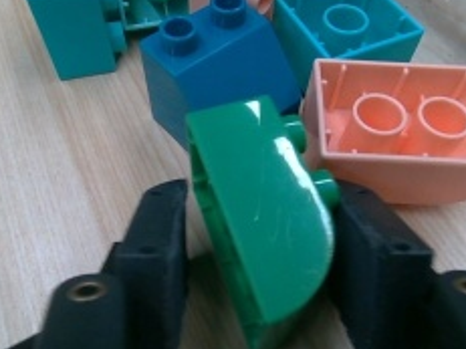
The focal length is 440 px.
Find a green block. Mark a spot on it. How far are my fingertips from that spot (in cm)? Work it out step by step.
Where the fingertips would meet: pixel (253, 217), depth ≈ 11.2 cm
Green block: pixel (265, 200), depth ≈ 7.9 cm
Forward = object depth - fingertip depth = 7.9 - 11.2 = -3.3 cm
Right of the fingertips ≈ -0.1 cm
Down from the fingertips ≈ -0.5 cm
Total distance = sqrt(forward^2 + right^2 + down^2) = sqrt((-3.3)^2 + (-0.1)^2 + (-0.5)^2) = 3.3 cm
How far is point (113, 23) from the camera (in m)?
0.139
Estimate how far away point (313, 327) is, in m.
0.103
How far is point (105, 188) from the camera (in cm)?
12.2
